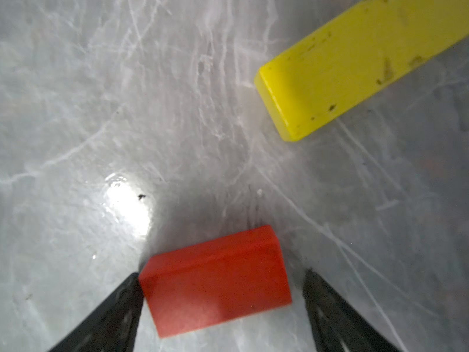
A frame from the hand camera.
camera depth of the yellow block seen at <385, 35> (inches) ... 2.7
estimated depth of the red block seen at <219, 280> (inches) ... 3.2
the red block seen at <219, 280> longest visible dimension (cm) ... 5.8
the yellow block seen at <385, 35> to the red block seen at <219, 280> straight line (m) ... 0.104
